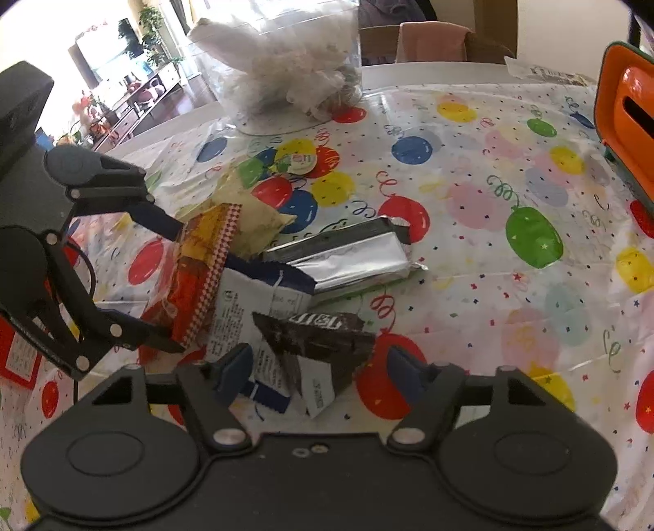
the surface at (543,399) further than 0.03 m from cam Yes
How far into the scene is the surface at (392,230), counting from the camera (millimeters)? 190
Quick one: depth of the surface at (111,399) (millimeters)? 67
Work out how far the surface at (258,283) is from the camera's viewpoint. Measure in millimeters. 171
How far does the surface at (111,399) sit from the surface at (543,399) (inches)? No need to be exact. 5
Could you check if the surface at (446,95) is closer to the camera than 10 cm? No
